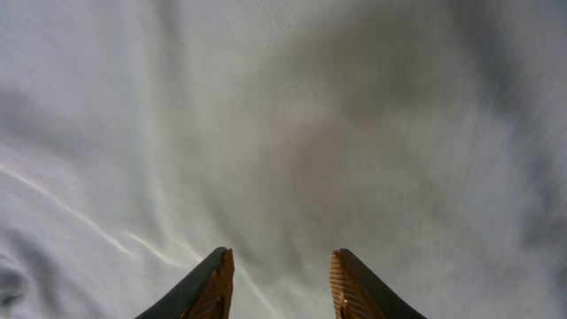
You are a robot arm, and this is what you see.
Aiming the tool tip at the fabric at (284,129) without moving forward requires 0.2 centimeters to the right and 2.0 centimeters up.
From the lens, the fabric at (284,129) is about 15.8 centimeters away.
